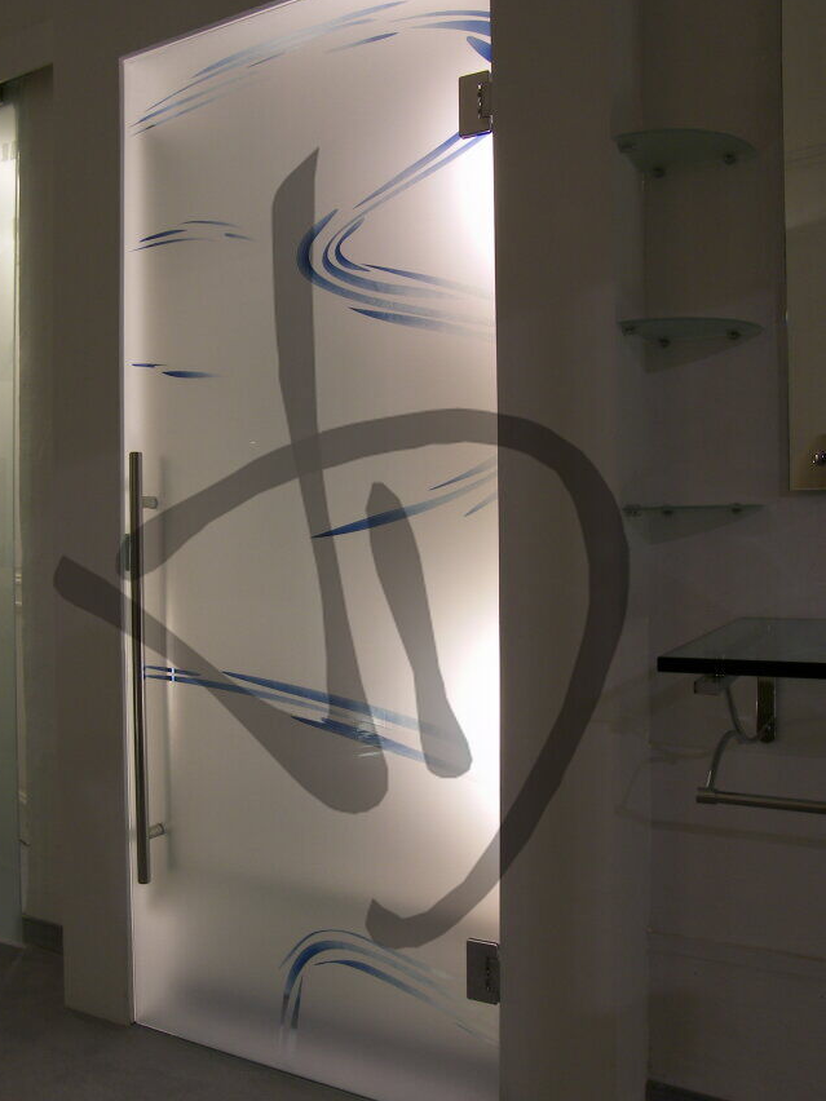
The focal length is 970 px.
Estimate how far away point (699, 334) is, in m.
1.55
